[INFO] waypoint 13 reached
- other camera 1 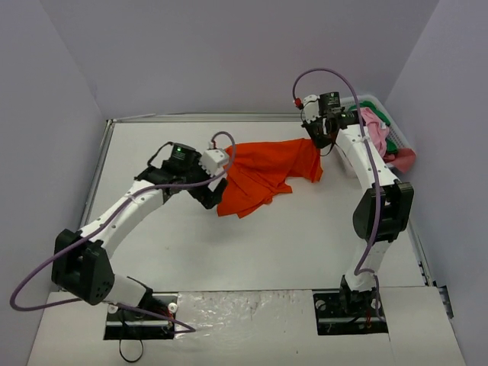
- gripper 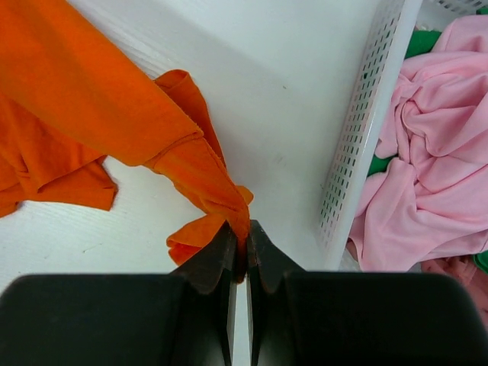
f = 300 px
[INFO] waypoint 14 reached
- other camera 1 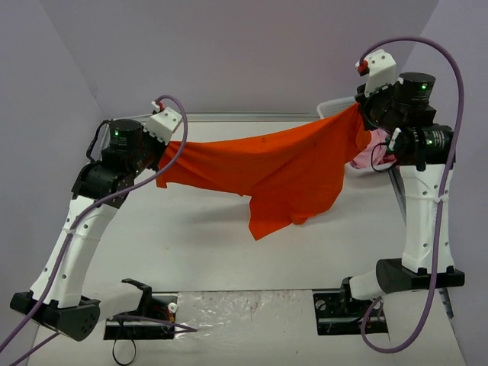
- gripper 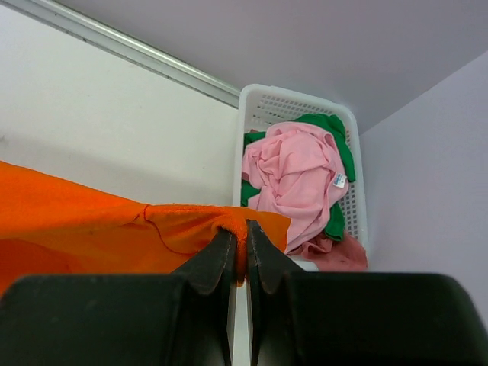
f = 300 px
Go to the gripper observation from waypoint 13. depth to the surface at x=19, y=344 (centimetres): 3.0
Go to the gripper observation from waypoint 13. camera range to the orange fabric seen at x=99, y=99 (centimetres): 19.1
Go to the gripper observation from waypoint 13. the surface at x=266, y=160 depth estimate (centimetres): 32.9
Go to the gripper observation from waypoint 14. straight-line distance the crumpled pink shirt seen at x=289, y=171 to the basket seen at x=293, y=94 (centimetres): 17.9
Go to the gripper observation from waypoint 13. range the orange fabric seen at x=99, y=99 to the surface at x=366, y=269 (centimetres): 28.6
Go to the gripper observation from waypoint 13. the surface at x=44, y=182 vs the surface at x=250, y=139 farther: surface at x=250, y=139
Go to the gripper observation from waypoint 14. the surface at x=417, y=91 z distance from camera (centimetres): 56.1
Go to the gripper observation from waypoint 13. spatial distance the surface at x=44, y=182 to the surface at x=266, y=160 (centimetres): 21.0
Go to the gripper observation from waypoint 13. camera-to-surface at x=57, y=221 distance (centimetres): 29.2
